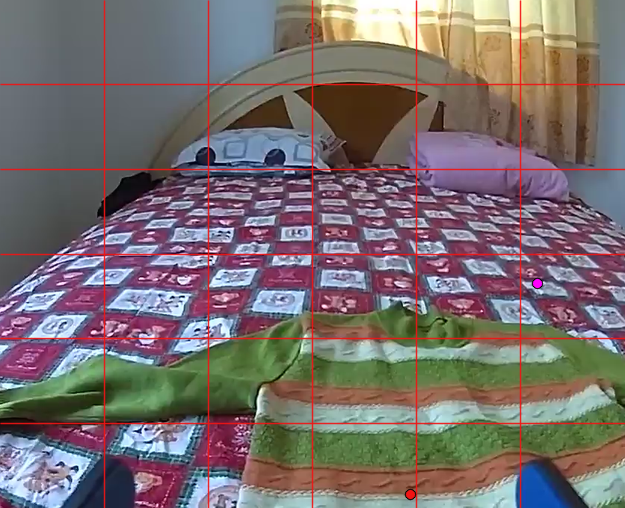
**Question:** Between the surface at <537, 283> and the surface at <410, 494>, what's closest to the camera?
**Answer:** surface at <410, 494>

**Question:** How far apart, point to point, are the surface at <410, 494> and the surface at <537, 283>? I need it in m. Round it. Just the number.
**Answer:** 0.58

